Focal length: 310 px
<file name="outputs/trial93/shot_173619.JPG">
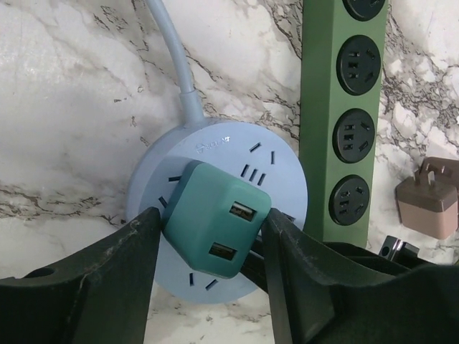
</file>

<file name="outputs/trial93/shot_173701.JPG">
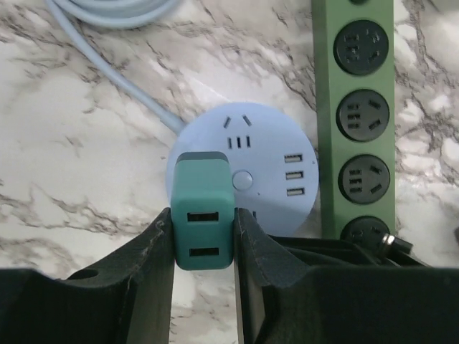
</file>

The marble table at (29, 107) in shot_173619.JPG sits 14.8 centimetres from the camera.
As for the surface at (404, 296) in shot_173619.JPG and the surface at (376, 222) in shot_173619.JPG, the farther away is the surface at (376, 222) in shot_173619.JPG.
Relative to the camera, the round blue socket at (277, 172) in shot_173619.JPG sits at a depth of 18.3 centimetres.
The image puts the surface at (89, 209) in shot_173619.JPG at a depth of 16.9 centimetres.
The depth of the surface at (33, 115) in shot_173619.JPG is 14.9 centimetres.
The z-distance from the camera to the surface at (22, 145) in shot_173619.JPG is 14.9 centimetres.
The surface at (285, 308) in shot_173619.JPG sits 10.0 centimetres from the camera.
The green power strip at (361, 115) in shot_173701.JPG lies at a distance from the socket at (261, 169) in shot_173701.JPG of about 7.9 centimetres.
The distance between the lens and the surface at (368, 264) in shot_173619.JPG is 16.2 centimetres.
